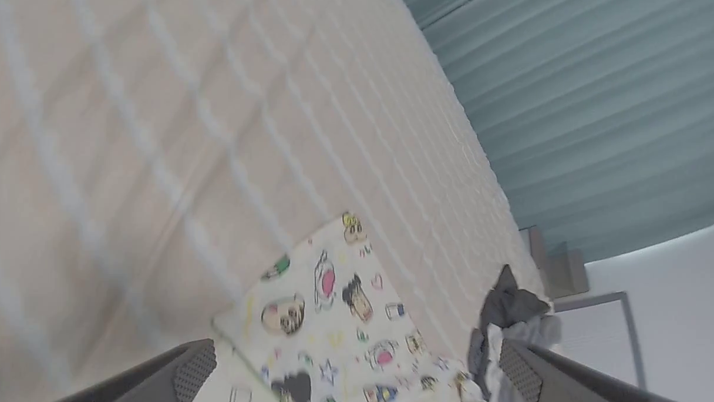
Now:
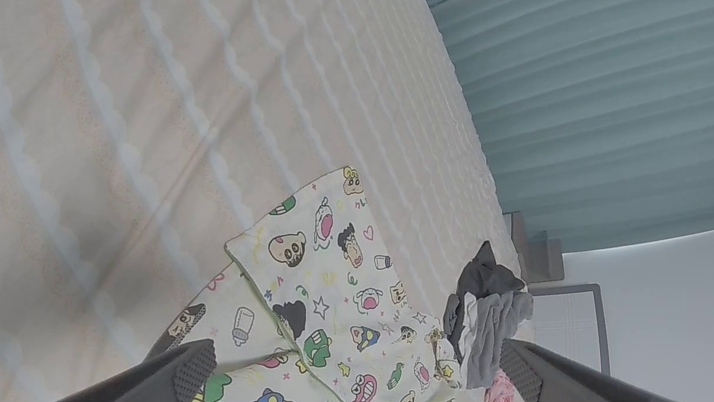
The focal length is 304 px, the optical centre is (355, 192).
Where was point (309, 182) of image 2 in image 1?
[304, 237]
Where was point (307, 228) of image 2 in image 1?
[306, 288]
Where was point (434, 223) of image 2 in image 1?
[448, 256]
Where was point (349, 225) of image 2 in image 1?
[354, 277]
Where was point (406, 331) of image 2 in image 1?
[426, 381]
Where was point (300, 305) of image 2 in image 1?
[303, 375]
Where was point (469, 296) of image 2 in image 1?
[493, 328]
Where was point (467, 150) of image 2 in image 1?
[476, 171]
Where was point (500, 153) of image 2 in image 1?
[510, 169]
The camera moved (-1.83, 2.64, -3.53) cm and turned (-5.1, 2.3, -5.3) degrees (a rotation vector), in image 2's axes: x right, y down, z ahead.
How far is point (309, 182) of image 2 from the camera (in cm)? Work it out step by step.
In image 1: (304, 237)
Lens distortion: small
With the camera's turn undone = (304, 237) rotated by (5.1, -2.3, 5.3) degrees = (289, 204)
Parallax in y = 204 - 182 = 22 px
Pixels from centre = 204 - 192 = 12 px
Depth = (focal length * move down - pixels from centre * move ahead) / parallax = (304 * 2.64 - 12 * (-3.53)) / 22 = (802.56 - (-42.36)) / 22 = 844.92 / 22 = 38.4 cm
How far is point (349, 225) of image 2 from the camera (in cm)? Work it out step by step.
In image 1: (354, 277)
Lens distortion: small
With the camera's turn undone = (354, 277) rotated by (5.1, -2.3, 5.3) degrees = (335, 248)
Parallax in y = 248 - 225 = 23 px
Pixels from centre = 248 - 192 = 56 px
Depth = (focal length * move down - pixels from centre * move ahead) / parallax = (304 * 2.64 - 56 * (-3.53)) / 23 = (802.56 - (-197.68)) / 23 = 1000.24 / 23 = 43.5 cm
